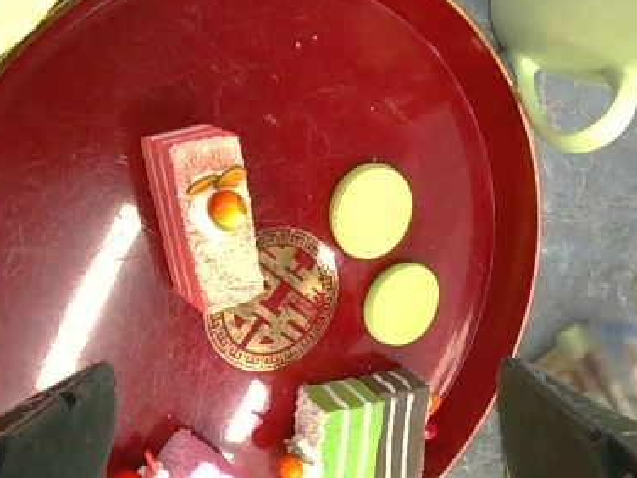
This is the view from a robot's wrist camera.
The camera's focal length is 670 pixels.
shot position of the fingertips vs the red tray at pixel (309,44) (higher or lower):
lower
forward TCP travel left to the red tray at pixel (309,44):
18 cm
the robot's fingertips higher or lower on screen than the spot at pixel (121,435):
higher
